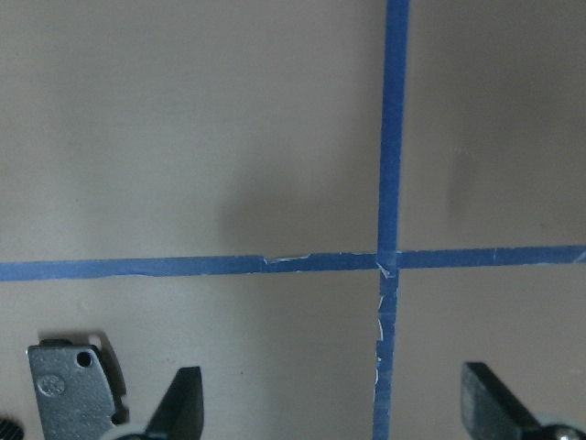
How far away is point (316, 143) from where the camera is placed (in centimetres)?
19.9

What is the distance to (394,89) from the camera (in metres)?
0.193

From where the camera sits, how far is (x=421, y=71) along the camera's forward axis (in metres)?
0.192

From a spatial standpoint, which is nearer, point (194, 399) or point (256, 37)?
point (194, 399)

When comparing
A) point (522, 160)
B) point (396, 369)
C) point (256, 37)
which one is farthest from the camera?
point (396, 369)

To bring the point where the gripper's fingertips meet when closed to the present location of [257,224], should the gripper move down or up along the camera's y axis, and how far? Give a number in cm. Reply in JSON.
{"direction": "up", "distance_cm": 5.6}

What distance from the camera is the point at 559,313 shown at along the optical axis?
23.1cm

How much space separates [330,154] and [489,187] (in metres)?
0.080

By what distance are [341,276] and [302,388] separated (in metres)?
0.071

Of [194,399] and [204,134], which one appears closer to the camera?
[194,399]

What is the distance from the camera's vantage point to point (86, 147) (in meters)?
0.195

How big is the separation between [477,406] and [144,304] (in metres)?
0.161

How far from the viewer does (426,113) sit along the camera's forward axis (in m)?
0.197

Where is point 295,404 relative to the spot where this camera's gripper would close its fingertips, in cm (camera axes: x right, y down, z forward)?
(-1.3, 4.7, 8.1)

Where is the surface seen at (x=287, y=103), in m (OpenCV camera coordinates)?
(-0.003, -0.054, 0.193)

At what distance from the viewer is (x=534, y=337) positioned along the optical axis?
0.235 metres

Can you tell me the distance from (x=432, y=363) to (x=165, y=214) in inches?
6.51

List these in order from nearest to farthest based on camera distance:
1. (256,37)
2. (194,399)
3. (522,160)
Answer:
(194,399), (256,37), (522,160)

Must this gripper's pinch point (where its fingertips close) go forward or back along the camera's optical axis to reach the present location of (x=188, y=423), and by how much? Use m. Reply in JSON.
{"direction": "back", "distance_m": 0.034}

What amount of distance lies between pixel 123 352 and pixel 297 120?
0.500 feet

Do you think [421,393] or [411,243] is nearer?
[411,243]

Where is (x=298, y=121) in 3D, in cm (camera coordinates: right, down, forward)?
(0.2, -4.6, 19.6)

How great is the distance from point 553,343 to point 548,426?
15.5cm

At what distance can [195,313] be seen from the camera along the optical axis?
22.2 centimetres

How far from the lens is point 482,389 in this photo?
0.128 m

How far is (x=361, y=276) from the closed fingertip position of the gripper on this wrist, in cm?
7.0

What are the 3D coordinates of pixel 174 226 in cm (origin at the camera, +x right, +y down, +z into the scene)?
(-5.9, 0.3, 20.8)
